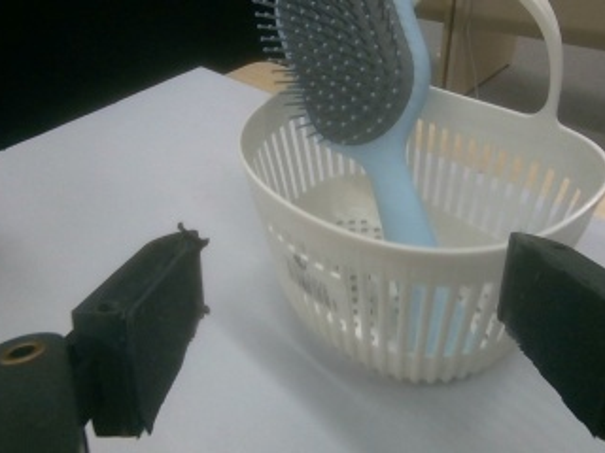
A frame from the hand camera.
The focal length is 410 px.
In this image, the depth of pixel <350, 136> is roughly 0.201 m.
Of the two, pixel <329, 167> and pixel <371, 157>, the farther is pixel <329, 167>.
Relative to the camera, the grey bristles @ <343, 67> sits at a depth of 0.189 m.
The estimated depth of pixel <318, 338> from the camera is 0.230 m.
Relative to the camera, pixel <560, 270> sits at a depth of 0.077 m.
The range from the camera to pixel <199, 53> is 1.039 m.
